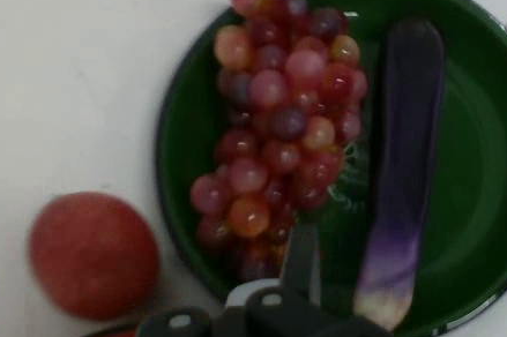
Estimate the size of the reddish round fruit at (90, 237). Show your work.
Physical size ≈ 6.6 cm
Edges: (85, 191), (101, 321)
Size in pixels = √((101 − 85)² + (321 − 191)²) = 131 px
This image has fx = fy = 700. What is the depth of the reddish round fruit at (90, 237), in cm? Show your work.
Depth = focal length × physical size ÷ size in pixels = 700 × 6.6 ÷ 131 = 35.3 cm
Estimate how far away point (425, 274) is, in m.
0.391
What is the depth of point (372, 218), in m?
0.371
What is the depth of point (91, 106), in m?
0.415
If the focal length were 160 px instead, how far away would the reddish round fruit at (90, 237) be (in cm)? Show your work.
Depth = focal length × physical size ÷ size in pixels = 160 × 6.6 ÷ 131 = 8.1 cm
